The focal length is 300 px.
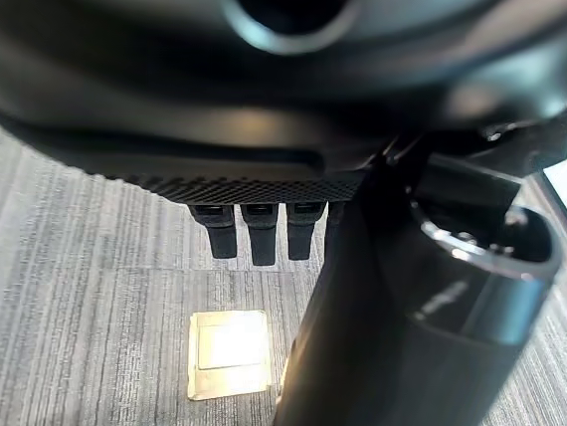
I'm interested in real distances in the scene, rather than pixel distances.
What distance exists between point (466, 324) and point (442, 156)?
34 millimetres

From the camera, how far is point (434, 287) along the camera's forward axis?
60 mm

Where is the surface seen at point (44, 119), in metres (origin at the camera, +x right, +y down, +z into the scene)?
(-0.044, -0.017, 0.058)

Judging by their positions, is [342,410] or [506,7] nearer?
[506,7]

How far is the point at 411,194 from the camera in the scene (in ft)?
0.212

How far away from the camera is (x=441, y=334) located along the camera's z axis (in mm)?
60

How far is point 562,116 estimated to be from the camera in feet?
0.206

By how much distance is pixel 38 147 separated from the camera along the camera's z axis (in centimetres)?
6.2

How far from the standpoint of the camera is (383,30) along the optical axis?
48 millimetres

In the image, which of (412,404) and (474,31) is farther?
(412,404)

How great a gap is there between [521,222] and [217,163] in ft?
0.223

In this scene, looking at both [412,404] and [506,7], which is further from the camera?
[412,404]

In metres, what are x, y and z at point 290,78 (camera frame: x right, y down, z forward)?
(0.001, -0.023, 0.052)

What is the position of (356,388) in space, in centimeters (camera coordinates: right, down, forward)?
(1.8, 4.4, 7.3)

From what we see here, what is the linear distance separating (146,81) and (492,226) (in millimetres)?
74

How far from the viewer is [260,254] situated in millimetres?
158

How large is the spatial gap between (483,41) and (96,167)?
2.96 inches

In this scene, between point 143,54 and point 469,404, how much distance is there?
9.3 cm

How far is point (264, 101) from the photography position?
0.056 metres

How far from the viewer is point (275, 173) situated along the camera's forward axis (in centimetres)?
7.2

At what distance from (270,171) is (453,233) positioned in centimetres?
4.3
